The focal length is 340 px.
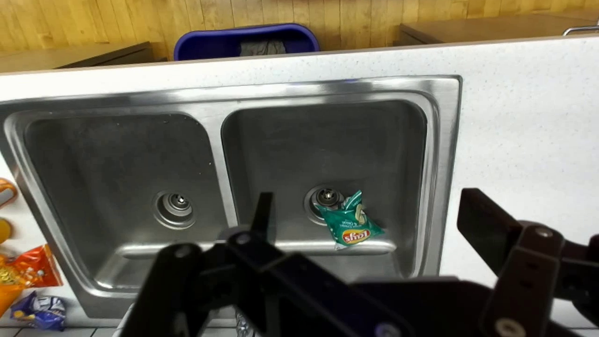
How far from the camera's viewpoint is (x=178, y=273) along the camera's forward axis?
97mm

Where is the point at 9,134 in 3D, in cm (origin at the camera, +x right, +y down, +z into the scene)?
(-53.7, -5.5, 62.5)

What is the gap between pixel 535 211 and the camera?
641 mm

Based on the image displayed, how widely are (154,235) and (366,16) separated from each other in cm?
105.5

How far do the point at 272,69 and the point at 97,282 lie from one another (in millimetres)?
666

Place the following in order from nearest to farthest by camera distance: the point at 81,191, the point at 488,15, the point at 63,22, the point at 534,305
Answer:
1. the point at 534,305
2. the point at 81,191
3. the point at 488,15
4. the point at 63,22

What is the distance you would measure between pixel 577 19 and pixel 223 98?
1.13 m

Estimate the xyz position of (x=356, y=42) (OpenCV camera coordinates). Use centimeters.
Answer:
(21.0, -47.9, 133.8)

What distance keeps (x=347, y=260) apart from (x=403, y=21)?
0.95 meters

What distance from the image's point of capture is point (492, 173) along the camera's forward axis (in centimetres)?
60.9

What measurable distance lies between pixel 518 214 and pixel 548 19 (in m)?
0.81

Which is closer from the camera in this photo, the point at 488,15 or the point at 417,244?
the point at 417,244

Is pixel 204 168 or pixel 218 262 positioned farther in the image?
pixel 204 168

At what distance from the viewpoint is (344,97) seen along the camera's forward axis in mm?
560

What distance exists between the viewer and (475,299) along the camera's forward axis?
3.39 inches

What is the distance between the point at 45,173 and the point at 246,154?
401 millimetres

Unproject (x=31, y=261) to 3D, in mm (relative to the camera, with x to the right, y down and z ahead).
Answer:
(-586, 209, 737)

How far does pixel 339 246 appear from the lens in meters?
0.82

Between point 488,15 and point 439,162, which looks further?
point 488,15

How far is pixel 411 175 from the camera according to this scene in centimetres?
68.2

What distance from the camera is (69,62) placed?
1016 millimetres

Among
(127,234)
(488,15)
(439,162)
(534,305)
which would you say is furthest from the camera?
(488,15)

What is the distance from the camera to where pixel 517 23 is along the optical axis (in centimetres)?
108.2
